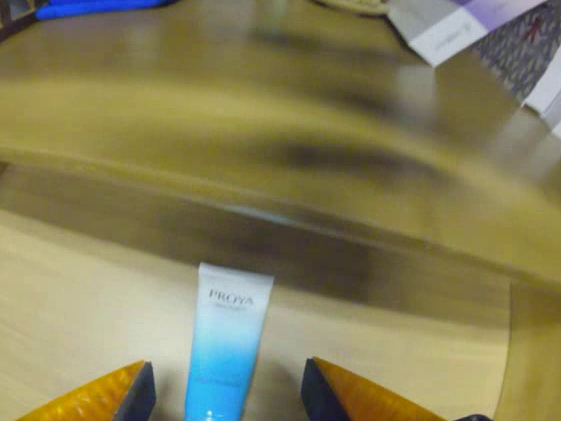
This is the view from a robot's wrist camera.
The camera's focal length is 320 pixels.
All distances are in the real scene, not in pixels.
point-to-point distance the spot at pixel (171,383)–the spot at pixel (169,394): 0.008m
point-to-point distance the spot at pixel (26,399)–the spot at pixel (30,378): 0.019m
point-to-point distance the spot at pixel (127,380)–the spot at pixel (107,386): 0.010m
depth gap the spot at pixel (30,378) vs the spot at pixel (127,380): 0.027m
